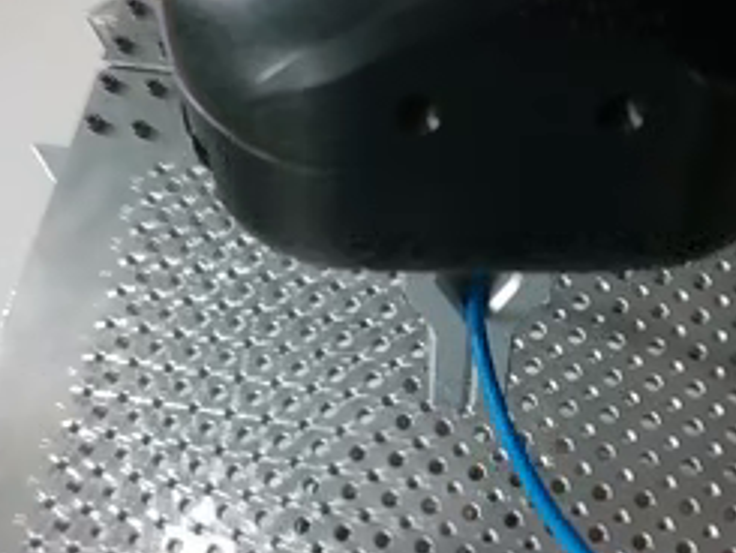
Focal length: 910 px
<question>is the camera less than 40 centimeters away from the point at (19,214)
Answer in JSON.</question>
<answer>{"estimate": false}</answer>
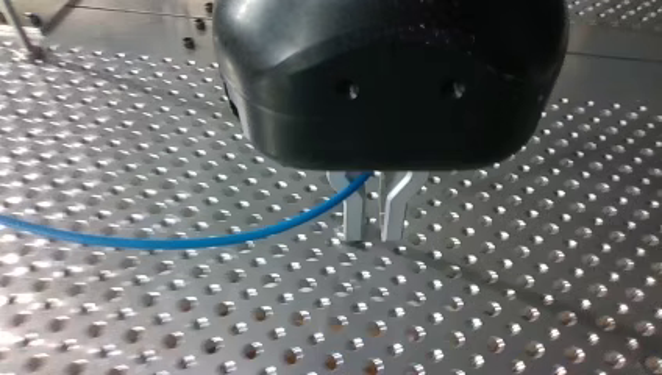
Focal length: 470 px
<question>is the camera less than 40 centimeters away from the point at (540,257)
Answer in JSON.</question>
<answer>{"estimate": true}</answer>
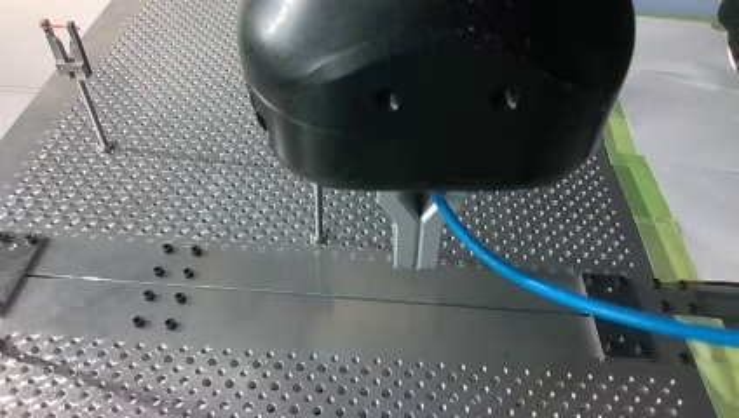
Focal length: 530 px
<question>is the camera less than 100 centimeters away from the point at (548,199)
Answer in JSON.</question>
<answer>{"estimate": true}</answer>
